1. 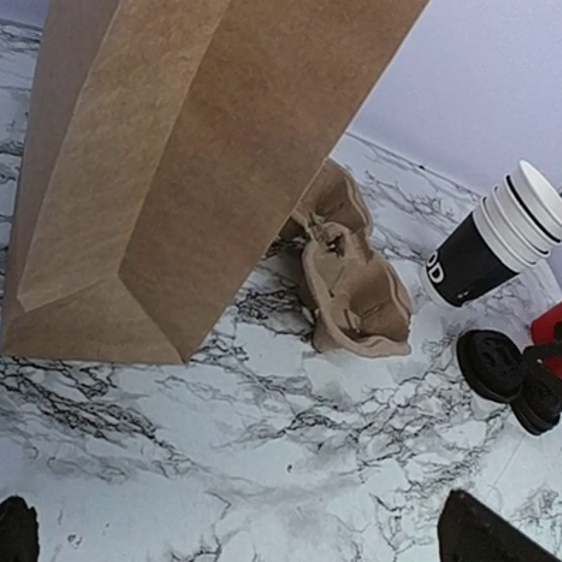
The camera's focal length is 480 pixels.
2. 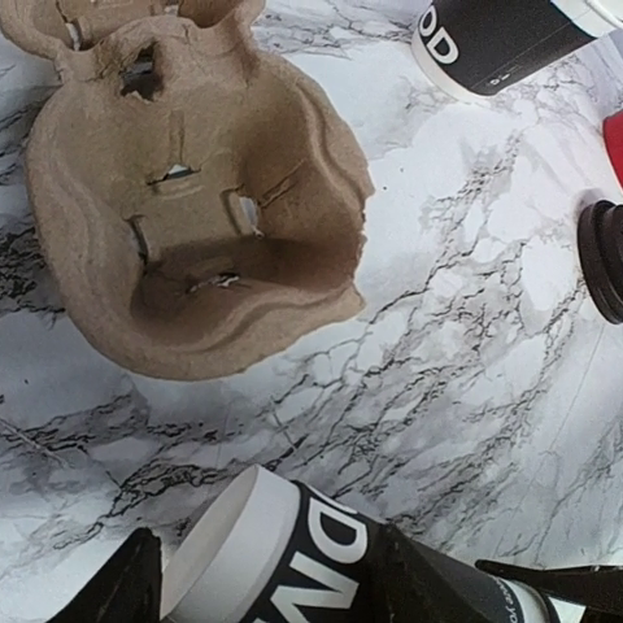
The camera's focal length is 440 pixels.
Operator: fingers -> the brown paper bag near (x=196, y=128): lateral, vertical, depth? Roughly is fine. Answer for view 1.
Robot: Left by 0.02 metres, then up by 0.06 metres, then forward by 0.13 metres.
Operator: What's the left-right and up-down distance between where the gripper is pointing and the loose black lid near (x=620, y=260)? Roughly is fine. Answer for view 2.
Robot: Right by 0.23 metres, then up by 0.03 metres.
